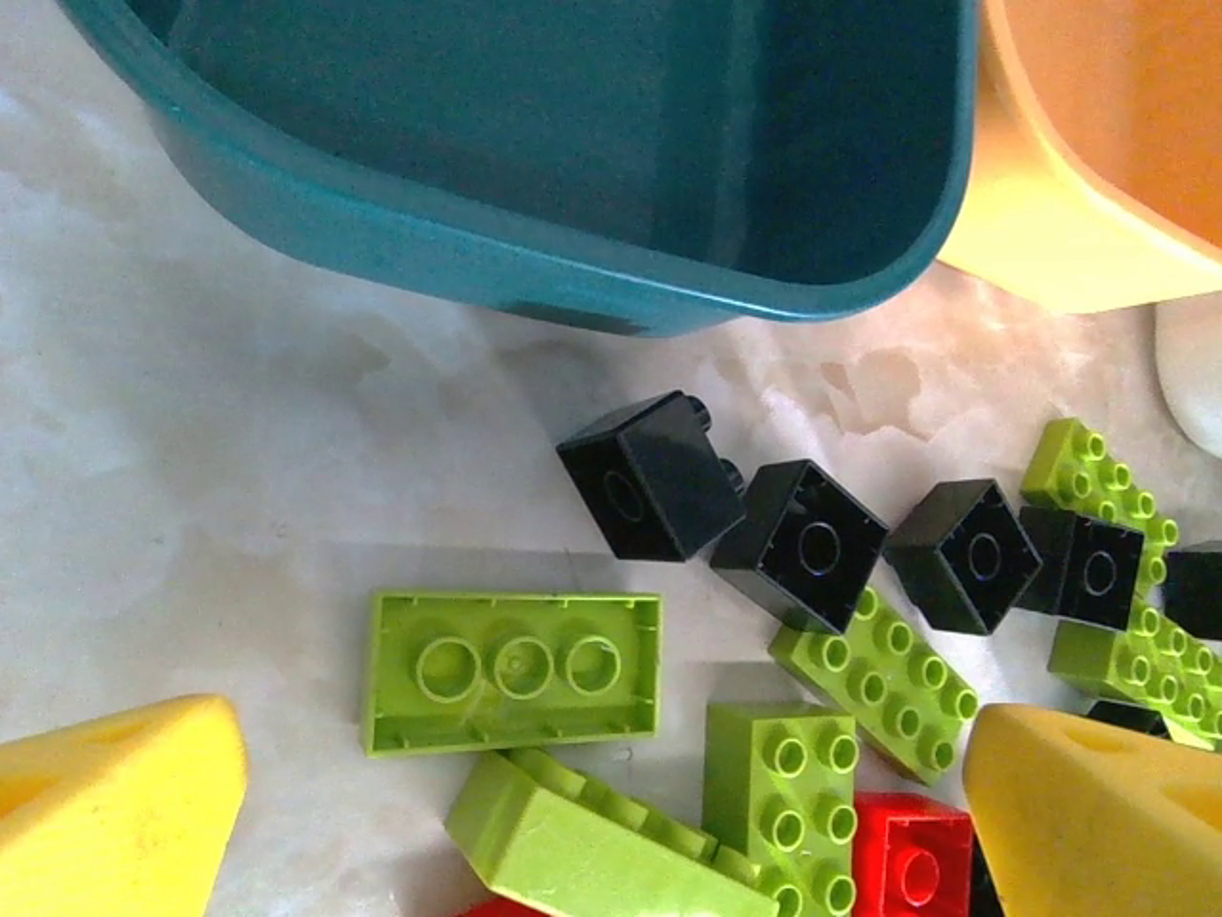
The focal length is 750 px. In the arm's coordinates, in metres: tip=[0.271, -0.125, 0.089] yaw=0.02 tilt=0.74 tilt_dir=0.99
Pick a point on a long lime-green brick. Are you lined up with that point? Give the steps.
Long lime-green brick: pixel (512, 669)
Going straight down, the gripper lands at: (453, 672)
Error right in the picture ≈ 0.013 m
Error up in the picture ≈ 0.000 m
Picture right, in the arm's axes = (cos(yaw), sin(yaw)) = (cos(0.02), sin(0.02)) = (1.000, 0.020)
Picture up, in the arm's axes = (-sin(yaw), cos(yaw)) = (-0.020, 1.000)
Move = error right · picture right + error up · picture up = 0.013 · (1.000, 0.020) + 0.000 · (-0.020, 1.000) = (0.013, 0.000) m
New position = tip + move = (0.271, -0.125) + (0.013, 0.000) = (0.284, -0.125) m
Length of the move = √(0.013² + 0.000²) = 0.013 m
Lined up (within 0.02 m)? 0.013 < 0.02, so yes
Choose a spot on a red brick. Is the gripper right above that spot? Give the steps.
Red brick: pixel (898, 864)
Going straight down, the gripper lands at: (453, 672)
Error right in the picture ≈ 0.111 m
Error up in the picture ≈ -0.052 m
Picture right, in the arm's axes = (cos(yaw), sin(yaw)) = (cos(0.02), sin(0.02)) = (1.000, 0.020)
Picture up, in the arm's axes = (-sin(yaw), cos(yaw)) = (-0.020, 1.000)
Move = error right · picture right + error up · picture up = 0.111 · (1.000, 0.020) + (-0.052) · (-0.020, 1.000) = (0.112, -0.050) m
New position = tip + move = (0.271, -0.125) + (0.112, -0.050) = (0.383, -0.175) m
Length of the move = √(0.112² + (-0.050)²) = 0.123 m
Lined up (within 0.02 m)? 0.123 ≥ 0.02, so no
